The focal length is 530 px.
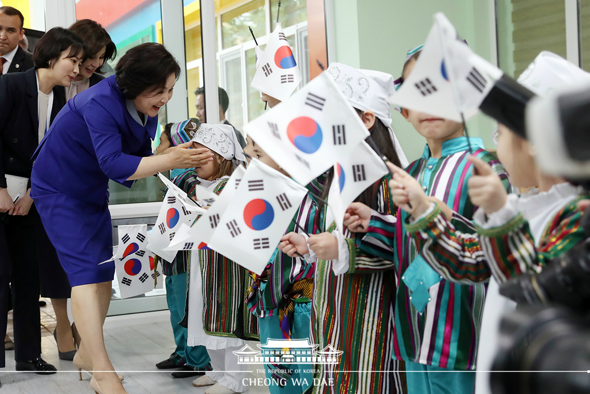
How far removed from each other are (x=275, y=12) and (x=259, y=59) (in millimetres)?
3080

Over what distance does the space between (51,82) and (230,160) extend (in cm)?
88

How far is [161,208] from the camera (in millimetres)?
2119

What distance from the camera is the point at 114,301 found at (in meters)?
3.49

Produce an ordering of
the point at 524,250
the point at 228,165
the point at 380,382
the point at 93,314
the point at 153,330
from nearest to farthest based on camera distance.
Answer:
1. the point at 524,250
2. the point at 380,382
3. the point at 93,314
4. the point at 228,165
5. the point at 153,330

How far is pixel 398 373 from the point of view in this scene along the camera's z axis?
1294mm

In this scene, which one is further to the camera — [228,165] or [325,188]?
[228,165]

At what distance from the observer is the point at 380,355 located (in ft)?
4.20

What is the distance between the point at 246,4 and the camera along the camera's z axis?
15.2ft

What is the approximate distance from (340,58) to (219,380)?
2870mm

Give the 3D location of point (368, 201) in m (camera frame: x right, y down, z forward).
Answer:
(0.18, 0.01, 1.33)

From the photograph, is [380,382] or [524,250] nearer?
[524,250]

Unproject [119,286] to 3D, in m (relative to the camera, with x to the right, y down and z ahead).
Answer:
(-0.74, 0.38, 2.23)

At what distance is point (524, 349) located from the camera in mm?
495

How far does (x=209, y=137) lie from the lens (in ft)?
7.62

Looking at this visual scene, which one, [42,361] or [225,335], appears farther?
[42,361]

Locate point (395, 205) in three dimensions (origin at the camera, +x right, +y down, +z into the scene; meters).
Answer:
(0.25, 0.02, 1.31)

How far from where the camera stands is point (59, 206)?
1996 millimetres

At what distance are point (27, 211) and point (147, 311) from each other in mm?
1338

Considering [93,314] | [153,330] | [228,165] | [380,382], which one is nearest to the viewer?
[380,382]

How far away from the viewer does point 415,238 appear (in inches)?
35.8

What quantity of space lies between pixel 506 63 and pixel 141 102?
128 inches

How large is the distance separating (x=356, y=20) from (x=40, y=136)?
2486 mm
